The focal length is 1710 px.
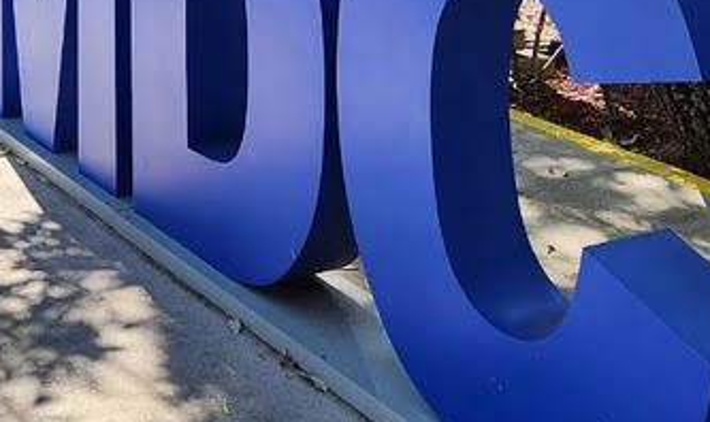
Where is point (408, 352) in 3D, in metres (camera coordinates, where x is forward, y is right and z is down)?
(4.68, 0.14, 0.38)

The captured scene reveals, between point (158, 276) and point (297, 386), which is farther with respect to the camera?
point (158, 276)

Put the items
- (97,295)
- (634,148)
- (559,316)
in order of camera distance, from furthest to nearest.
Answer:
(634,148) → (97,295) → (559,316)

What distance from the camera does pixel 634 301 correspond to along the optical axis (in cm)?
385

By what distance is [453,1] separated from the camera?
4359 millimetres

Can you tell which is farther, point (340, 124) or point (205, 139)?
point (205, 139)

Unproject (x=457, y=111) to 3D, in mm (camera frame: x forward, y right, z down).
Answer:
(4430, 264, -256)

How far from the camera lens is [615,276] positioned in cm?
390

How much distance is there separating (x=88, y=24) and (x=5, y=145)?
1.14 meters

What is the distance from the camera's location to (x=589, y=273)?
3971 millimetres

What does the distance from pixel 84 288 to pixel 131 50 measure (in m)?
0.95

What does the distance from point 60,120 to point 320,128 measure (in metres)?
2.25

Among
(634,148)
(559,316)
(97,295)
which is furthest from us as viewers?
(634,148)

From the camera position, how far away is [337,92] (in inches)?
190

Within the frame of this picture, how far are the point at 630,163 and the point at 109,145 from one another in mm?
2156

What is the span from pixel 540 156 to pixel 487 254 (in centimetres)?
270

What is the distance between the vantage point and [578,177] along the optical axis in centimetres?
685

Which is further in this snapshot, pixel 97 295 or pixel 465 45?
pixel 97 295

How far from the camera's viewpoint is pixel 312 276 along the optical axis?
5505 millimetres

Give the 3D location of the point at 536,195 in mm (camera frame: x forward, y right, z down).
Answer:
(6644, 698, -63)

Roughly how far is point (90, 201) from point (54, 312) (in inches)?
40.3

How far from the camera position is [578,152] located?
23.7ft

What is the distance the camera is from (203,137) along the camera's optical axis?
579 centimetres
